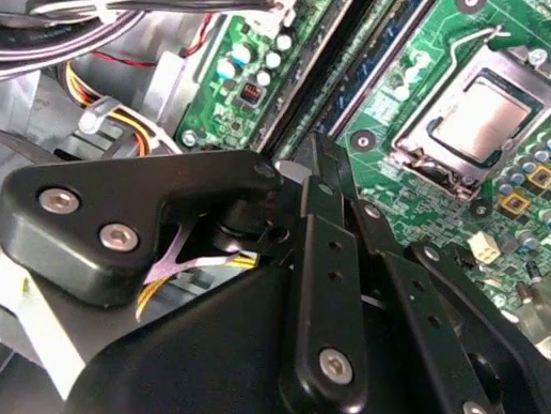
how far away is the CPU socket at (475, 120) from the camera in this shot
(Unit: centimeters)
18.9
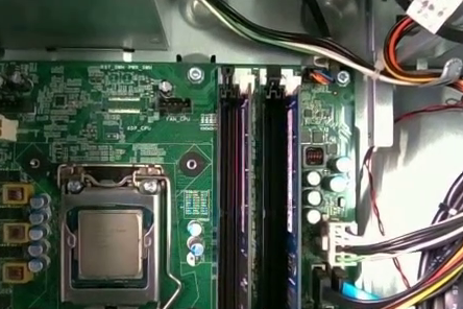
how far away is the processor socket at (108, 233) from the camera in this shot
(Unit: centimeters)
19.3
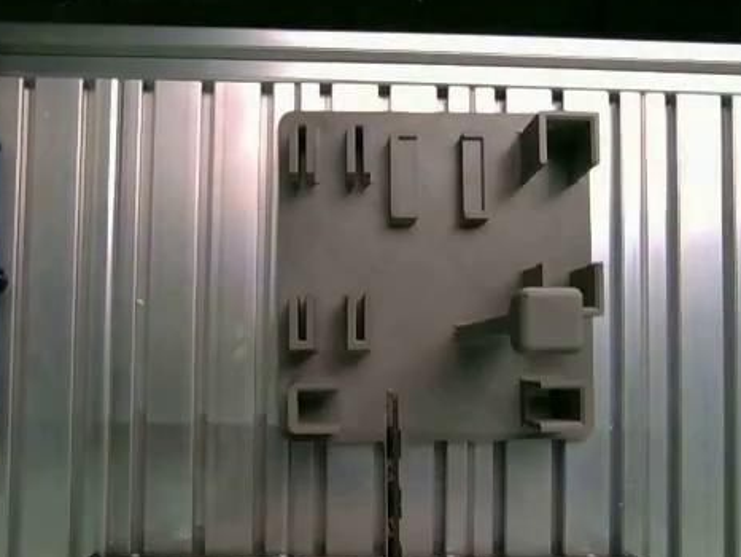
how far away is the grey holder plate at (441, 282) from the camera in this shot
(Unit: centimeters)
41.5
